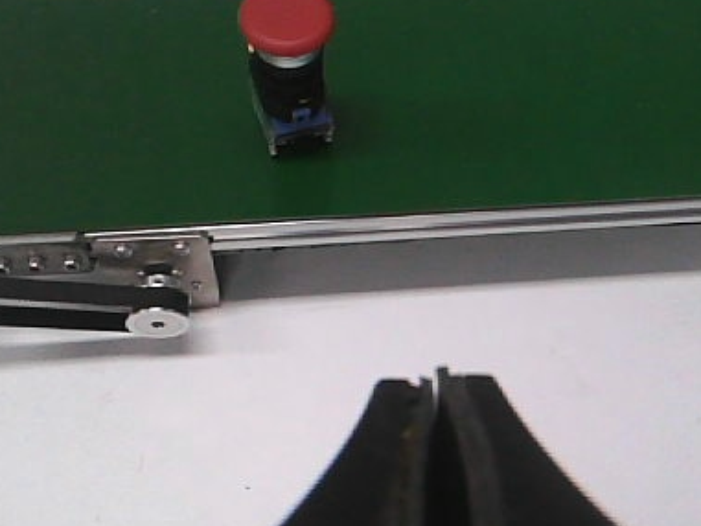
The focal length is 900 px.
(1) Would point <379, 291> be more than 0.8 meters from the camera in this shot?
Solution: No.
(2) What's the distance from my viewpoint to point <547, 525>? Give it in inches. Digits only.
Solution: 3.2
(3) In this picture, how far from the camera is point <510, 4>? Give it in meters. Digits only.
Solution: 0.461
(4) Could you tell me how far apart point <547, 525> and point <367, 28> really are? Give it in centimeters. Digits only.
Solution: 40.0
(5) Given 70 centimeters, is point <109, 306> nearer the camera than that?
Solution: Yes.
